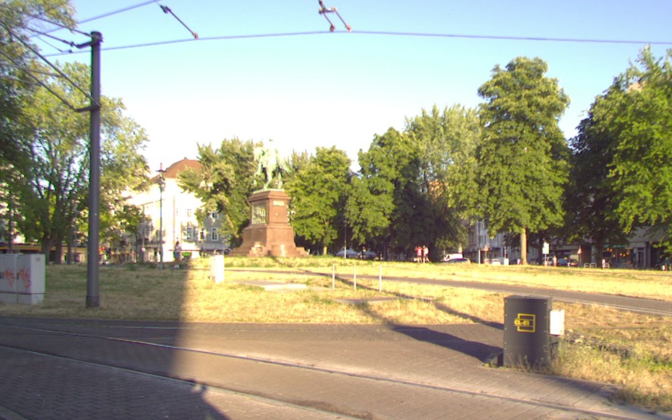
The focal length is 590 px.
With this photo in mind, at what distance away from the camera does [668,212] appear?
138 feet

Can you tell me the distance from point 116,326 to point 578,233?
134 ft

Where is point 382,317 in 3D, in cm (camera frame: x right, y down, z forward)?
(109, 241, 1338)

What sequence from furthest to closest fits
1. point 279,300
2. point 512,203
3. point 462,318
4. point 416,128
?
point 416,128
point 512,203
point 279,300
point 462,318

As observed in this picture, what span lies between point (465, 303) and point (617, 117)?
28.2m

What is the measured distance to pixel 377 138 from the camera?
67.6m

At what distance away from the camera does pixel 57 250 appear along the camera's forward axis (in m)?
75.7

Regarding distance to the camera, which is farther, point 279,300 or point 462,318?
point 279,300

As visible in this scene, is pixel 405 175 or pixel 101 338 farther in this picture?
pixel 405 175

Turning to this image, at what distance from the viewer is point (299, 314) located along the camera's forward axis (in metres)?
14.1

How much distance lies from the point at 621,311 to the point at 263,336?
8.92 meters

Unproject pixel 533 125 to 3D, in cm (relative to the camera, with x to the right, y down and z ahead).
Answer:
(1464, -611, 4238)

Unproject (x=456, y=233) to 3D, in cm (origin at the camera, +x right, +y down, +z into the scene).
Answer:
(1504, 276, 7118)

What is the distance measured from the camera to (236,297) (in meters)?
18.5

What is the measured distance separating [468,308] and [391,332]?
4.22m

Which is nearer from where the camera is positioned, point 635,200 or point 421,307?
point 421,307

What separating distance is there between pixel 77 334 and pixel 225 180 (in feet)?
232

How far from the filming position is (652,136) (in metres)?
37.4

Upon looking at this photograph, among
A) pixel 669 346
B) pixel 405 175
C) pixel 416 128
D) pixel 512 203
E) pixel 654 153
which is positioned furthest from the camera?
pixel 416 128

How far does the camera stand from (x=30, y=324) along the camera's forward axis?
13978 millimetres

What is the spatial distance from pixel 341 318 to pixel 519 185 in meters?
33.8

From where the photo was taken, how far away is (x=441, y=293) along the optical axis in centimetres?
1878

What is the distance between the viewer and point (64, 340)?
431 inches
